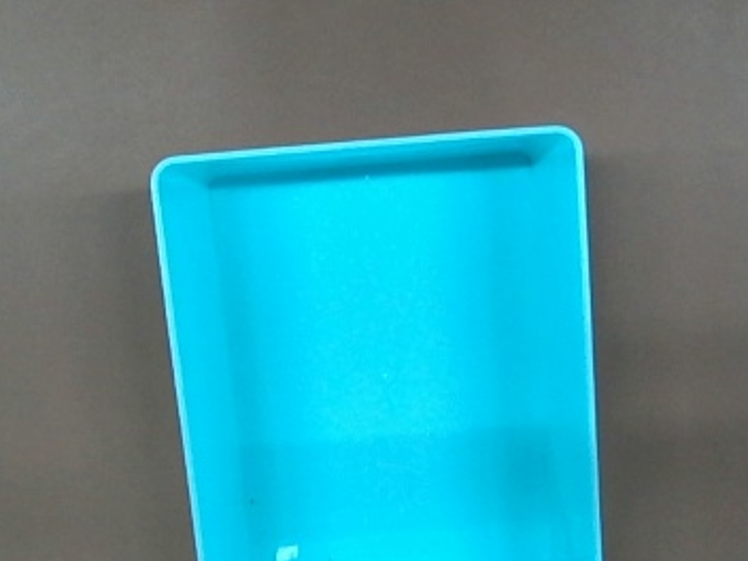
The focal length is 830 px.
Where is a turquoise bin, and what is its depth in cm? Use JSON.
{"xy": [377, 400], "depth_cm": 57.4}
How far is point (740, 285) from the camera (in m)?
0.567
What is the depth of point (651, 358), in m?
0.573
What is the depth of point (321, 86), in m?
0.546
